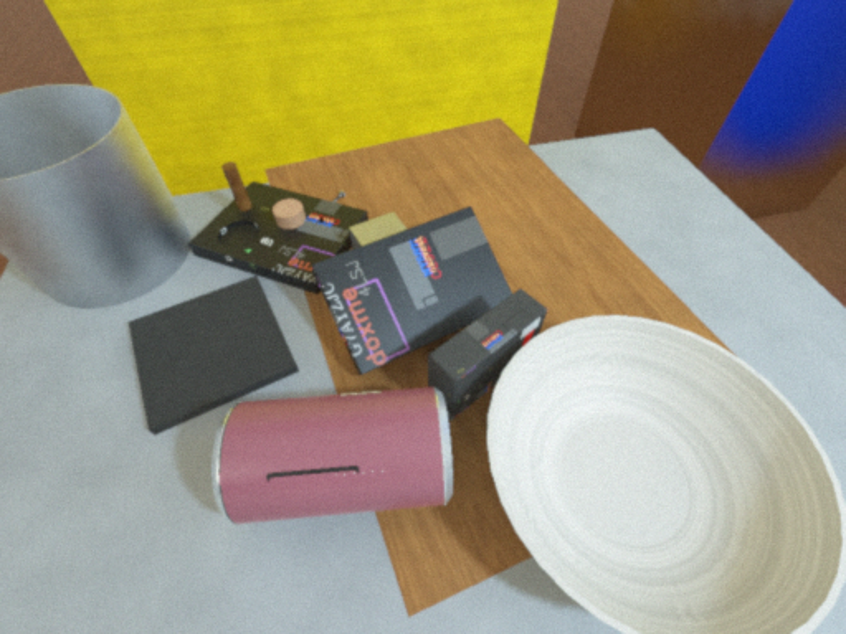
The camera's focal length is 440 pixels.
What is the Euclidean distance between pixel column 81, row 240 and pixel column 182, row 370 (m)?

0.116

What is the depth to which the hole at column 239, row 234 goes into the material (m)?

0.005

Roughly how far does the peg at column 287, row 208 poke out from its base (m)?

0.013

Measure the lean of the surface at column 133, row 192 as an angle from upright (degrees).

0

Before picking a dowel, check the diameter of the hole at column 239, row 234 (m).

0.036

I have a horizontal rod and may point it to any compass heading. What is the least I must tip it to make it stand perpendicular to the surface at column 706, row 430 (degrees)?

48

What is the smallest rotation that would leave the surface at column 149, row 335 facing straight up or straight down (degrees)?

0

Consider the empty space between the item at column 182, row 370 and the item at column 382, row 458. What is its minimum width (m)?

0.036

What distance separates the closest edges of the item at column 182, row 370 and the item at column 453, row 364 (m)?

0.097

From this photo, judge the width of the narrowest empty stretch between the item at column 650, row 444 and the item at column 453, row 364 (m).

0.008

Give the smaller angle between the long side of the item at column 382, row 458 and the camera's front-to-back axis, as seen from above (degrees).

85

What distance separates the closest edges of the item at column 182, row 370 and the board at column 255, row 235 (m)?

0.005

